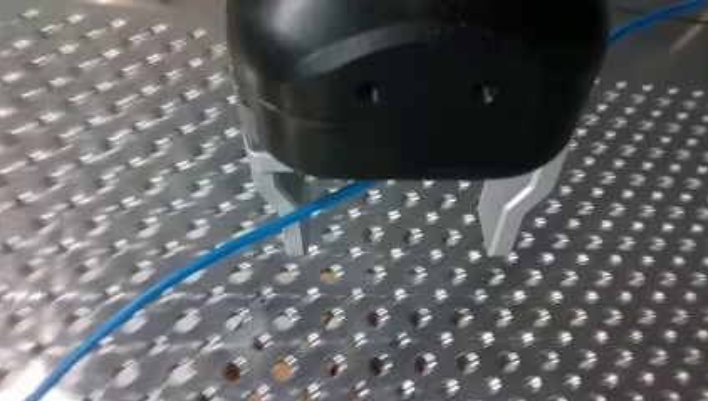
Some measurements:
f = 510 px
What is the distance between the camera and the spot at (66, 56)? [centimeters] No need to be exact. Depth: 25 cm.
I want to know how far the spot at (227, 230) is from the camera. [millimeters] About 228 mm from the camera.
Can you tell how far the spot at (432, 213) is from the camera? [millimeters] It's roughly 254 mm from the lens.
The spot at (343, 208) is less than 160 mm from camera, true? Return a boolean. false
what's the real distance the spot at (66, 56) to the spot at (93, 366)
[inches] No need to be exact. ~6 in
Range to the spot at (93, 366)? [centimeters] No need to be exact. I'd estimate 19 cm.
